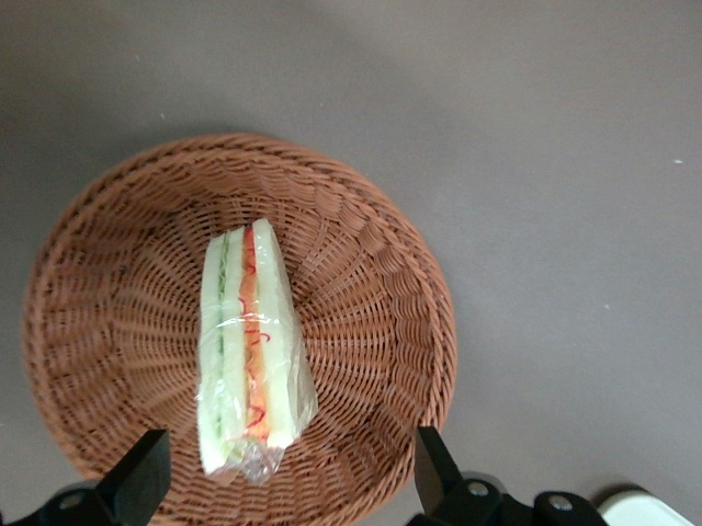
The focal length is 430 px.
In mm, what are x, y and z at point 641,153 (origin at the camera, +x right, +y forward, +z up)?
(216, 318, 86)

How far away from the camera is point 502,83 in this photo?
1.012 ft

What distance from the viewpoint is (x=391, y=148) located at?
0.315 meters

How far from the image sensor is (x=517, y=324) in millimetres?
340

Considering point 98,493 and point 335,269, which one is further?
point 335,269

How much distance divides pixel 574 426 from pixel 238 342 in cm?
29.1

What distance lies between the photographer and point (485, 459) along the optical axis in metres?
0.360

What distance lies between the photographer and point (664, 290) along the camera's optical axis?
1.103 ft

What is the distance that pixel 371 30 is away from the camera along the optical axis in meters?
0.302

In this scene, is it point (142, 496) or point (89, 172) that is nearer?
point (142, 496)

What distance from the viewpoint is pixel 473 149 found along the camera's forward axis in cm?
31.6

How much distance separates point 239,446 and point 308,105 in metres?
0.231

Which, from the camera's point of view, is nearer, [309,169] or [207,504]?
[309,169]

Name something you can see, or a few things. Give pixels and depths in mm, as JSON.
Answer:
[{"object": "basket", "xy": [373, 264], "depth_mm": 316}, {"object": "sandwich", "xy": [247, 349], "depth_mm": 235}]

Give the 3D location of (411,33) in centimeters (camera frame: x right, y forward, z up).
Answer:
(4.1, 30.2, 16.8)

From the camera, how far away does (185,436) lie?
337 mm

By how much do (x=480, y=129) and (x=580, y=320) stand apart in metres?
0.171

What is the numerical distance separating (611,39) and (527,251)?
0.162 meters
